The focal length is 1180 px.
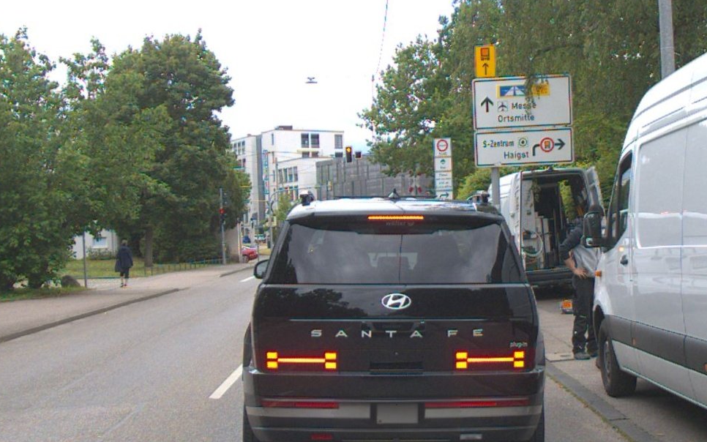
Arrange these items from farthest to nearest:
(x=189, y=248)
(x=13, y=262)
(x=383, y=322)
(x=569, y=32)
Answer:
(x=189, y=248) > (x=13, y=262) > (x=569, y=32) > (x=383, y=322)

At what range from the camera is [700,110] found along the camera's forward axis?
7.74m

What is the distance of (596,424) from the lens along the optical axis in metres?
9.44

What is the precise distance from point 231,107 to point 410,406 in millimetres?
56730

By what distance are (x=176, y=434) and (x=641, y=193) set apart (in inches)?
158

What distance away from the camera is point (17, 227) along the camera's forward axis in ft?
112

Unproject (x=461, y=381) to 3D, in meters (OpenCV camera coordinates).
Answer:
(0.60, 0.85, 6.56)

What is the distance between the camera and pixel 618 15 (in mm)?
20564

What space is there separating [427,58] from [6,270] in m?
35.3

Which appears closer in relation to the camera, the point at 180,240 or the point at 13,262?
the point at 13,262

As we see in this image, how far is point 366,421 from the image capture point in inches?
262

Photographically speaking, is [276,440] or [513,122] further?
[513,122]

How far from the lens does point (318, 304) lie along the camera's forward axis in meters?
6.79

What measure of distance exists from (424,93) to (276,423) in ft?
189

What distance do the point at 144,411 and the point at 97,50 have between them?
88.6ft

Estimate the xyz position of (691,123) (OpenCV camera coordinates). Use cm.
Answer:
(231, -64, 798)

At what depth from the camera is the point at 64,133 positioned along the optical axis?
3380cm

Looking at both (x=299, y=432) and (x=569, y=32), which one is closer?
(x=299, y=432)

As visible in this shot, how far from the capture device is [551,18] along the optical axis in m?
23.2

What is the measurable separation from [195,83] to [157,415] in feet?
169

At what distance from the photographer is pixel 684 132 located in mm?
8147

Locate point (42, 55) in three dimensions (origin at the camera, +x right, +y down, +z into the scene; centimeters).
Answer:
(-886, -449, 3415)

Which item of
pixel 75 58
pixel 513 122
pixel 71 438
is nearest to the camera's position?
pixel 71 438
